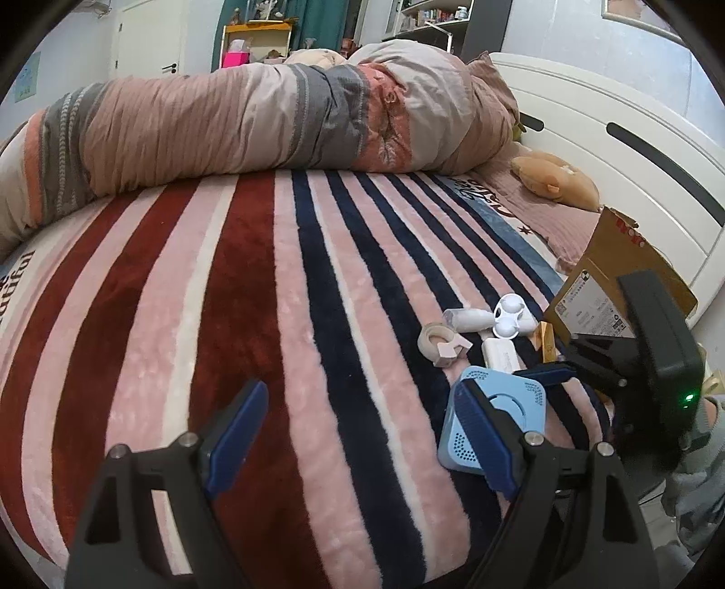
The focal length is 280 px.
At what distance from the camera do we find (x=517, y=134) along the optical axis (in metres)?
0.770

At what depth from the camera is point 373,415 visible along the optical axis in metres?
0.195

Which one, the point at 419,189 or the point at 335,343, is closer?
the point at 335,343

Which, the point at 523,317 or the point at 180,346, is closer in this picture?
the point at 180,346

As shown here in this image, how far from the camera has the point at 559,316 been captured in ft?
0.962

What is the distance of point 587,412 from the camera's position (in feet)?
0.705

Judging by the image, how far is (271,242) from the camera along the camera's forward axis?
32.8 centimetres

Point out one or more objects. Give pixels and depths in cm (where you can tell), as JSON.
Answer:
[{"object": "teal curtain", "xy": [324, 19]}, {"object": "plush striped blanket", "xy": [273, 317], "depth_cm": 24.3}, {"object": "white door", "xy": [148, 40]}, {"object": "white slatted headboard", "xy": [612, 148]}, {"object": "rolled quilt", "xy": [253, 123], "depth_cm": 38.4}]

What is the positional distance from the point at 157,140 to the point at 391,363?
506mm

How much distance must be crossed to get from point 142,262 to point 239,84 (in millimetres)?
360

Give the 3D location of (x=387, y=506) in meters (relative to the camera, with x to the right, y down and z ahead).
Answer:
(0.017, 0.131, 0.148)

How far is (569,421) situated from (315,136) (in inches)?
23.26

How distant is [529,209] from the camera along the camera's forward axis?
1.759 feet

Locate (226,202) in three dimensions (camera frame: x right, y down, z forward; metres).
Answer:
(-0.218, -0.169, 0.388)

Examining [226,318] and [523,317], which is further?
[523,317]

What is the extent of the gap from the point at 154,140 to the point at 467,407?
552 mm

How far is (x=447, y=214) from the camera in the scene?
0.492 m

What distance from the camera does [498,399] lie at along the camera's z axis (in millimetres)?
181
